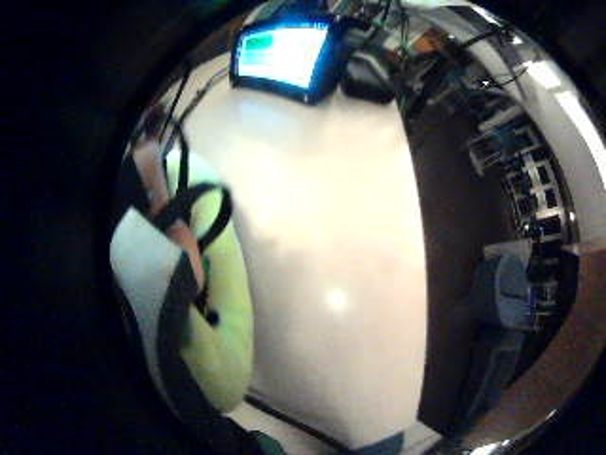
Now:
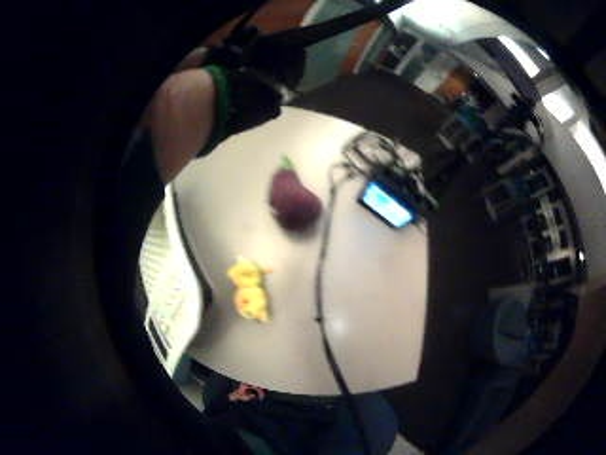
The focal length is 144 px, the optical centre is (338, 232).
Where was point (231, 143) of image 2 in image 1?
out of view
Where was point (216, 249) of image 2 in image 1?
out of view
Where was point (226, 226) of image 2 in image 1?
out of view
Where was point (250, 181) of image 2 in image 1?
out of view
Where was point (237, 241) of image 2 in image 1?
out of view
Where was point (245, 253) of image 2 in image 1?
out of view
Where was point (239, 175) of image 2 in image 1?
out of view
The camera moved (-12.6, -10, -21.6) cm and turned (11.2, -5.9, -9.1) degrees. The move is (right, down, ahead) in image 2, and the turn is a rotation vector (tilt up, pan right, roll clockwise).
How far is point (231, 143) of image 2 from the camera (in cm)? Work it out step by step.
In image 1: out of view, so can't triangulate
Depth: about 32.0 cm
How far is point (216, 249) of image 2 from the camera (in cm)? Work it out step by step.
In image 1: out of view, so can't triangulate
Depth: about 24.1 cm
